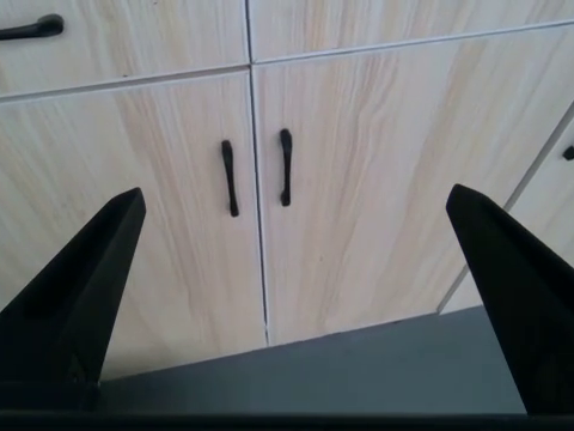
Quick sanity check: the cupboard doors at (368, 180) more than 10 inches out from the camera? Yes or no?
yes
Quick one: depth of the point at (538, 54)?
about 19.9 inches
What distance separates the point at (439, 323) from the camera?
about 41.7 inches
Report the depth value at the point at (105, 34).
about 13.5 inches
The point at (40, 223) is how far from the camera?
about 19.4 inches
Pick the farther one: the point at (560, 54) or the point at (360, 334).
the point at (360, 334)
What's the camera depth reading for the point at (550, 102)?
about 22.5 inches
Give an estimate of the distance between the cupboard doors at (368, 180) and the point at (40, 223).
about 18.0 inches
